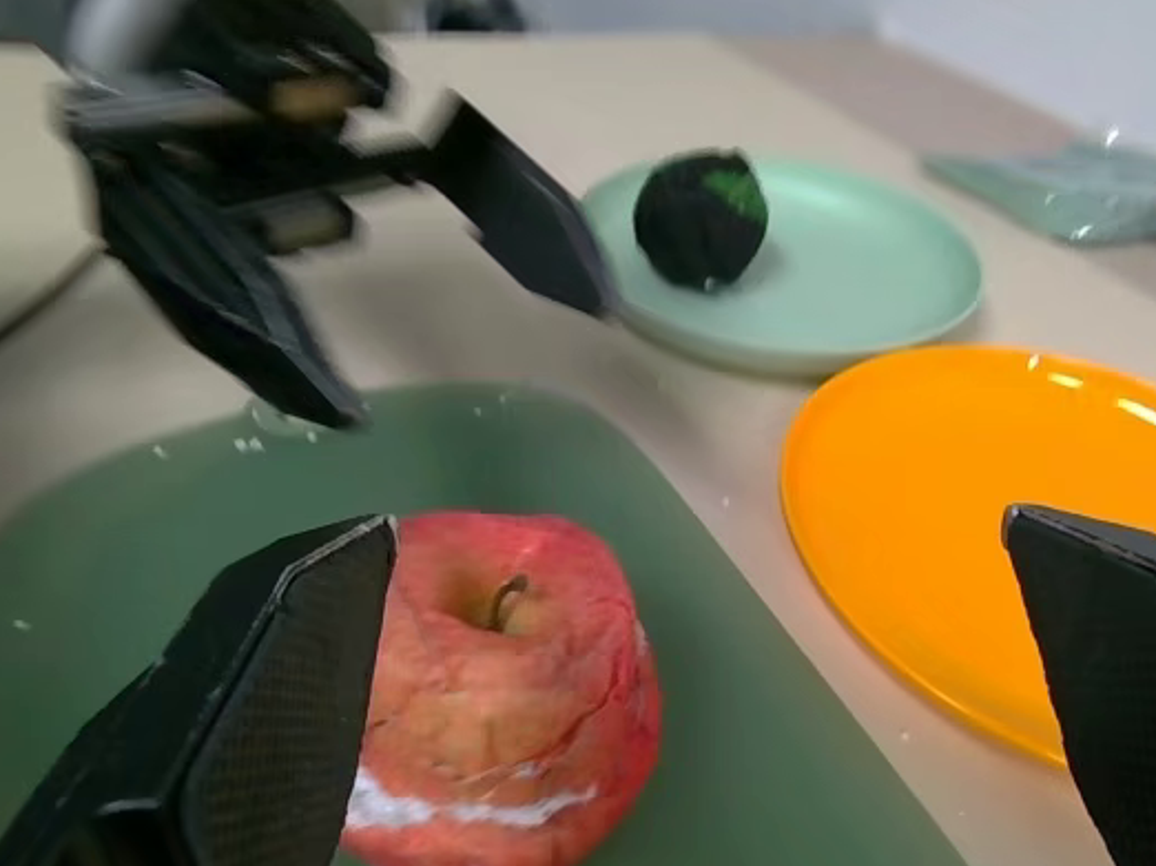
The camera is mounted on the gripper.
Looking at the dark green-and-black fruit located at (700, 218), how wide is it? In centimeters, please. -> 6.1
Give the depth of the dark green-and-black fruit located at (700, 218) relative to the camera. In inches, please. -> 15.0
